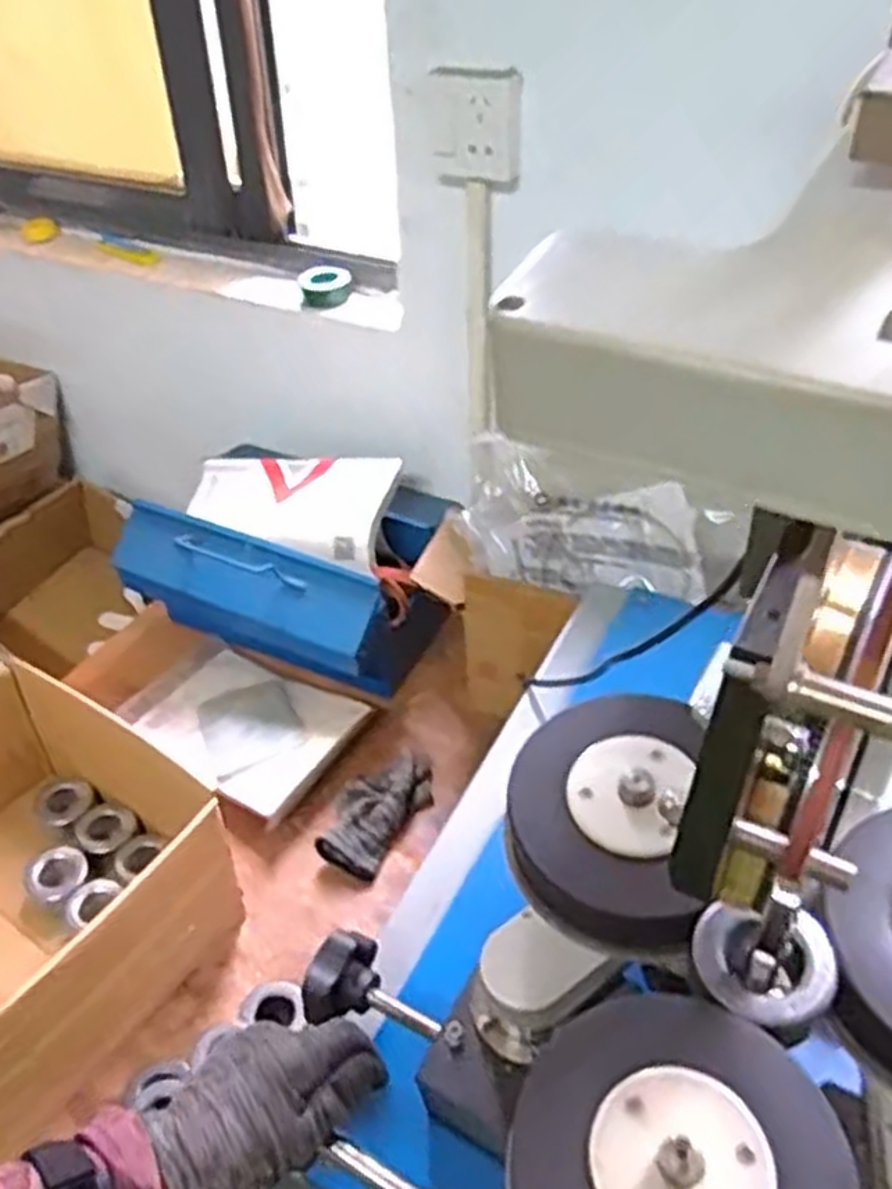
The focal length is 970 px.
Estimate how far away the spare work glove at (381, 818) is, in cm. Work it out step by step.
Edges: (419, 755), (333, 866)
Physical size ≈ 15.2 cm
Size in the image = √((419 - 333)² + (866 - 755)²) = 140 px
Depth = focal length · physical size / size in the image = 970 · 15.2 / 140 = 105.3 cm
